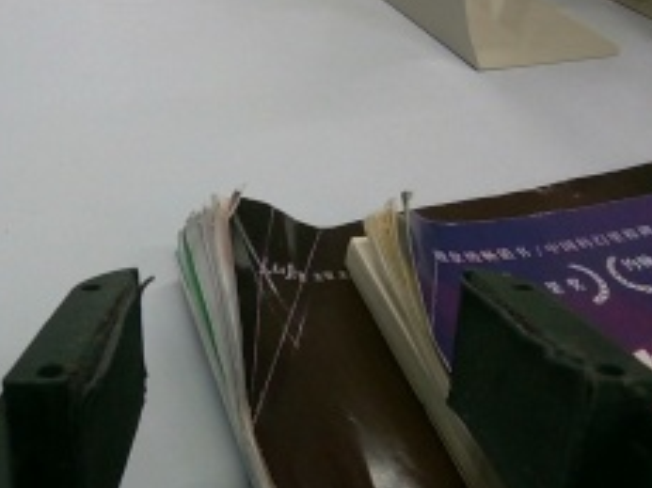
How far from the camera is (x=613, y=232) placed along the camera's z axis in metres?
0.171

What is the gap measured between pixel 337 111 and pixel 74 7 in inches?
6.25

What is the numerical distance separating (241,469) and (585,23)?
0.313m

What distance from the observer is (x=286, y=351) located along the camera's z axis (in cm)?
13.8

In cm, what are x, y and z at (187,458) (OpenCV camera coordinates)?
(-3.0, 4.7, 12.8)

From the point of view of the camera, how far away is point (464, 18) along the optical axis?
0.946 feet

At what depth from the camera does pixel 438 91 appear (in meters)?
0.269

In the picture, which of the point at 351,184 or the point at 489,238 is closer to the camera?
the point at 489,238

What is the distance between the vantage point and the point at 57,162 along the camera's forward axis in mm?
203

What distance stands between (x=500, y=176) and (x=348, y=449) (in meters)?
0.133

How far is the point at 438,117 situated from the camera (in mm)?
252

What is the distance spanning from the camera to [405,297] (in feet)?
0.467

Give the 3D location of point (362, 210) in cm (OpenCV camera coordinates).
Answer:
(1.1, -1.1, 20.1)

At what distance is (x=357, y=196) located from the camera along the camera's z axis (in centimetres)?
20.6

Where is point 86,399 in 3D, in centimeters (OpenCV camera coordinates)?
(-2.8, 1.8, 6.7)

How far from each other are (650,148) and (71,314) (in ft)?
0.778

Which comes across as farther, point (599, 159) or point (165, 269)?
point (599, 159)

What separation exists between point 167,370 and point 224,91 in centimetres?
14.2

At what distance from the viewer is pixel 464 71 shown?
28.6 centimetres

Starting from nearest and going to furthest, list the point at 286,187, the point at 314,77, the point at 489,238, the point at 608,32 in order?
the point at 489,238
the point at 286,187
the point at 314,77
the point at 608,32

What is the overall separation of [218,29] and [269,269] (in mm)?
188

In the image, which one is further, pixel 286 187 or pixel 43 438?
pixel 286 187

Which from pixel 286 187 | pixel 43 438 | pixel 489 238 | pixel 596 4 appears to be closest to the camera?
pixel 43 438
